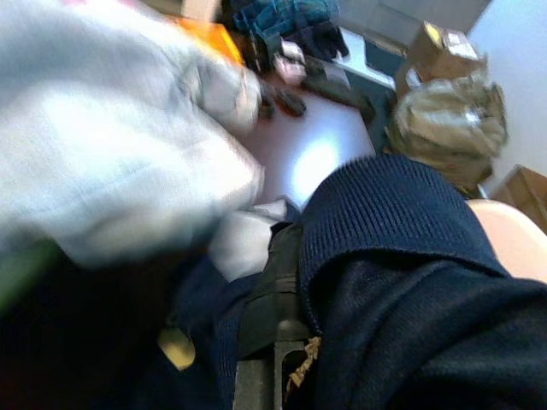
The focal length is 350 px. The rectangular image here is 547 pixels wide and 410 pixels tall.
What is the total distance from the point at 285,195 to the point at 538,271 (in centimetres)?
25.9

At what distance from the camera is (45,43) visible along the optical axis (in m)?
0.129

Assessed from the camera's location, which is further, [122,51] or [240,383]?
[122,51]

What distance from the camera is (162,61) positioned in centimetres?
15.5

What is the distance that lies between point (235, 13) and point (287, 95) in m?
0.584

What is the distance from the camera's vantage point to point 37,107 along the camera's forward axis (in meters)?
0.125

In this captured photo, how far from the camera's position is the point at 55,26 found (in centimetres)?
12.9

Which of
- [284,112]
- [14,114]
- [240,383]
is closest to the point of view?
[240,383]

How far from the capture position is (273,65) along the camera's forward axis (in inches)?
19.40

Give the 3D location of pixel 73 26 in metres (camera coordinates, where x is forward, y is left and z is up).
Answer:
(0.133, 0.077, 0.068)

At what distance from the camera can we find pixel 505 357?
0.063 m

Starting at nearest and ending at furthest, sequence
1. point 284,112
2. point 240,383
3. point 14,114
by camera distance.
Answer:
point 240,383 → point 14,114 → point 284,112

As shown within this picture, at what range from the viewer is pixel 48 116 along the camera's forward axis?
0.124 meters

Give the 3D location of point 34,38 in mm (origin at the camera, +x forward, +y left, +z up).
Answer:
(126, 88, 60)

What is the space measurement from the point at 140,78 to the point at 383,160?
0.380 ft

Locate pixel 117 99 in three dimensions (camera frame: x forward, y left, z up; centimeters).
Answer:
(14.5, 6.6, 4.3)

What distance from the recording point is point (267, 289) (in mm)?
70

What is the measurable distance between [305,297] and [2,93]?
5.23 inches

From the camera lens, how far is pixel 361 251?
0.211 feet

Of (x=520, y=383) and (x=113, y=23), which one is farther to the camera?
(x=113, y=23)

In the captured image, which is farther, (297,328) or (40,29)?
(40,29)

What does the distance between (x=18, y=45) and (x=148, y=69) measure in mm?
46

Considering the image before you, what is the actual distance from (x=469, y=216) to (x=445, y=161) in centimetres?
136.0
